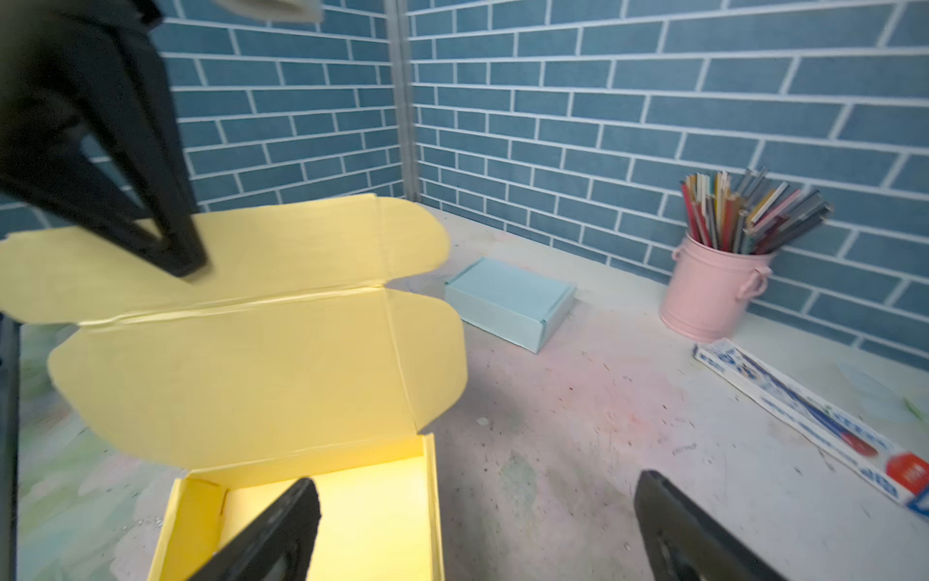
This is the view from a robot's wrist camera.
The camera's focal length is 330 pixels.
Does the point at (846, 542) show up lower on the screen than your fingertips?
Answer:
Yes.
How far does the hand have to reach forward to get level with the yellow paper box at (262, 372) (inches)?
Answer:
3.1 in ahead.
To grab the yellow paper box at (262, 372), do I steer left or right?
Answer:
From what I can see, left.
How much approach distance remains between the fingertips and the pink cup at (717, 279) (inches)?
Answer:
Around 11.6 in to go.
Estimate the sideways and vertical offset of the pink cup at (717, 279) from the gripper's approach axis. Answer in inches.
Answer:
It's 11.6 in to the right and 2.5 in down in the gripper's frame.
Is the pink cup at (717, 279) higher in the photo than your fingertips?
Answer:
Yes.
